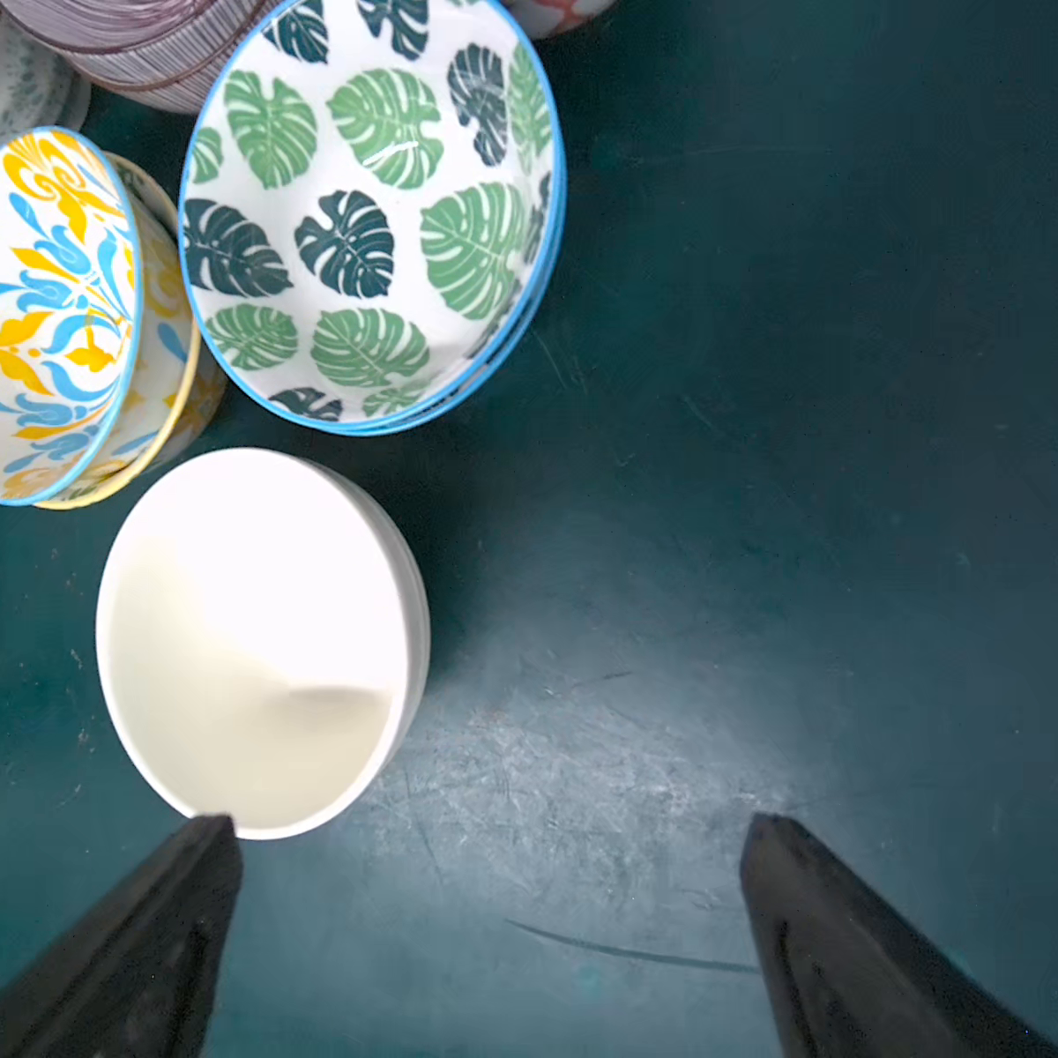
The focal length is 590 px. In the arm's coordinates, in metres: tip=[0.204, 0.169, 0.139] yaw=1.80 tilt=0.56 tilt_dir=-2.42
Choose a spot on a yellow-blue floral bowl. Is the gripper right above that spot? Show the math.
Yellow-blue floral bowl: at (33, 311)
Going straight down, the gripper lands at: (569, 675)
Offset right in the picture: about -0.221 m
Offset up in the picture: about 0.138 m
Picture right, in the arm's axes = (cos(yaw), sin(yaw)) = (cos(1.80), sin(1.80)) = (-0.227, 0.974)
Picture up, in the arm's axes = (-sin(yaw), cos(yaw)) = (-0.974, -0.227)
Move = offset right * picture right + offset up * picture up = -0.221 * (-0.227, 0.974) + 0.138 * (-0.974, -0.227) = (-0.084, -0.247) m
Goal = tip + move = (0.204, 0.169) + (-0.084, -0.247) = (0.120, -0.078) m
Distance to move = sqrt((-0.084)^2 + (-0.247)^2) = 0.261 m
Lined up (within 0.02 m)? 0.261 >= 0.02, so no
